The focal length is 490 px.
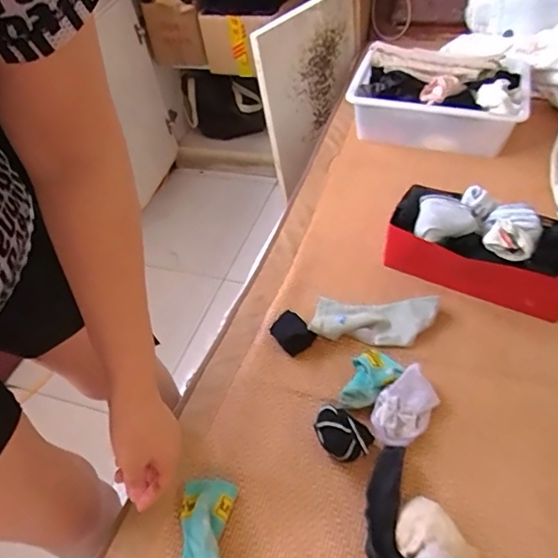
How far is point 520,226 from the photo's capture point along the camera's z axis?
2.434ft

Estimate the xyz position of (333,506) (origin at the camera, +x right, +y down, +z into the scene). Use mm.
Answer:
(66, 272, 589)

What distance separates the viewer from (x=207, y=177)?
6.088ft

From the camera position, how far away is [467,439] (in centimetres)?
63.4

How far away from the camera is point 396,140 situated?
1104mm

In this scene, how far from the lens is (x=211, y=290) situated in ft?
5.065

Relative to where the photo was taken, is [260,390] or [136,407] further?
[260,390]

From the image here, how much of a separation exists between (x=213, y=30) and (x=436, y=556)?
142.6cm

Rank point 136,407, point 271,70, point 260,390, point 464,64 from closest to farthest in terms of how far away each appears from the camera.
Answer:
point 136,407 → point 260,390 → point 464,64 → point 271,70

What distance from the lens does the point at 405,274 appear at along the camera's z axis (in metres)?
0.838

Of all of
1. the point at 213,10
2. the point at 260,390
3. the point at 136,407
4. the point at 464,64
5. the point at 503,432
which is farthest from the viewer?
the point at 213,10

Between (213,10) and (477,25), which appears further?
(213,10)

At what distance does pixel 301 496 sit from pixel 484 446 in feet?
0.790

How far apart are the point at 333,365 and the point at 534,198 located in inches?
20.98

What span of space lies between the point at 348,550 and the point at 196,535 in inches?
6.79

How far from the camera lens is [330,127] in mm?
1147

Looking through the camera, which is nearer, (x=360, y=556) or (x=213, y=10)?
(x=360, y=556)

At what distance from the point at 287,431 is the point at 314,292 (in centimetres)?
25.0

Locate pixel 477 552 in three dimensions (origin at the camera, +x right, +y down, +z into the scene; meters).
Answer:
(0.216, 0.298, 0.538)

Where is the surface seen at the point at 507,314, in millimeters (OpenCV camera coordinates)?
(356, 55, 769)

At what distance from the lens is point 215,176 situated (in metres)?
1.847

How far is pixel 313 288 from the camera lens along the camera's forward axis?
83.2 centimetres

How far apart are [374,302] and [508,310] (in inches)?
8.06
